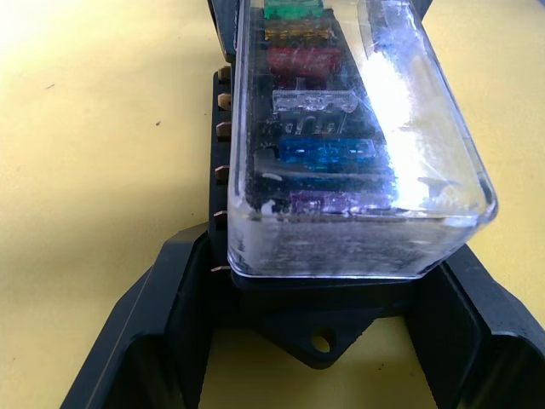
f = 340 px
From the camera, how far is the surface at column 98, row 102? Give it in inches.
approx. 5.5 in
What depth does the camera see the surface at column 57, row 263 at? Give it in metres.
approx. 0.099 m
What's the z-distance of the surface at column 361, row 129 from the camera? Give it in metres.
approx. 0.066 m
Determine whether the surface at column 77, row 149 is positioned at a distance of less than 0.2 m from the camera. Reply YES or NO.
YES
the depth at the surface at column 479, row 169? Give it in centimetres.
approx. 6.1 cm
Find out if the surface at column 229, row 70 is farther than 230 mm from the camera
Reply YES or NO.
NO
